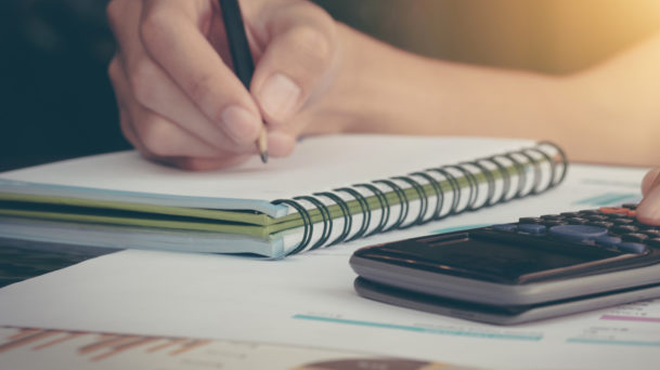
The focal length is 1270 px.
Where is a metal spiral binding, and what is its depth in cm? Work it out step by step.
Location: (436, 183)
Endpoints: (303, 224), (566, 161)
Apparent size = sqrt((566 - 303)**2 + (224 - 161)**2) = 270 px
Actual size ~ 11.4 cm
Distance from the camera = focal length * actual size / apparent size = 1270 * 11.4 / 270 = 53.6 cm
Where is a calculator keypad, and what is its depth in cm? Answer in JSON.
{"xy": [641, 234], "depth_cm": 41.5}
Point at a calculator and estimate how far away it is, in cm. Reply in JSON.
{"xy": [558, 262], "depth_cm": 38.7}
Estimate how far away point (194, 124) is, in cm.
56.4
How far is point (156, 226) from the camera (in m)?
0.469
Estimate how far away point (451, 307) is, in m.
0.381
